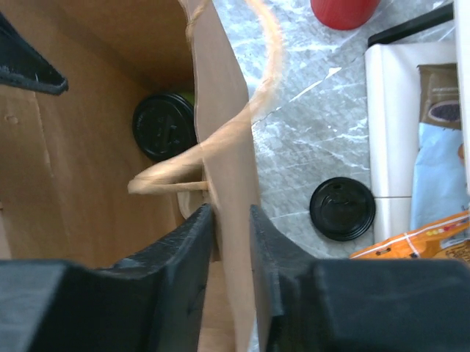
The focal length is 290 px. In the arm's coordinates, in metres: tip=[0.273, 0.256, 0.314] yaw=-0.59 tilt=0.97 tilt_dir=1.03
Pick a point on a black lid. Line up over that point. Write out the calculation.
Black lid: at (341, 202)
Going straight down, the gripper lands at: (230, 210)
Gap right in the picture ≈ 0.129 m
Gap up in the picture ≈ 0.005 m
Picture right, in the arm's axes = (cos(yaw), sin(yaw)) = (cos(-0.59), sin(-0.59)) = (0.831, -0.556)
Picture up, in the arm's axes = (-sin(yaw), cos(yaw)) = (0.556, 0.831)
Move = gap right * picture right + gap up * picture up = 0.129 * (0.831, -0.556) + 0.005 * (0.556, 0.831) = (0.110, -0.068) m
Target = tip + move = (0.273, 0.256) + (0.110, -0.068) = (0.383, 0.188) m
Length of the move = sqrt(0.110^2 + (-0.068)^2) = 0.129 m
Already lined up (within 0.02 m)? 0.129 >= 0.02, so no
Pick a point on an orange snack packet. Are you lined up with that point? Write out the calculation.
Orange snack packet: at (444, 238)
Going straight down, the gripper lands at: (230, 210)
Gap right in the picture ≈ 0.239 m
Gap up in the picture ≈ -0.040 m
Picture right, in the arm's axes = (cos(yaw), sin(yaw)) = (cos(-0.59), sin(-0.59)) = (0.831, -0.556)
Picture up, in the arm's axes = (-sin(yaw), cos(yaw)) = (0.556, 0.831)
Move = gap right * picture right + gap up * picture up = 0.239 * (0.831, -0.556) + (-0.040) * (0.556, 0.831) = (0.176, -0.166) m
Target = tip + move = (0.273, 0.256) + (0.176, -0.166) = (0.449, 0.090) m
Length of the move = sqrt(0.176^2 + (-0.166)^2) = 0.242 m
Lined up (within 0.02 m)? 0.242 >= 0.02, so no
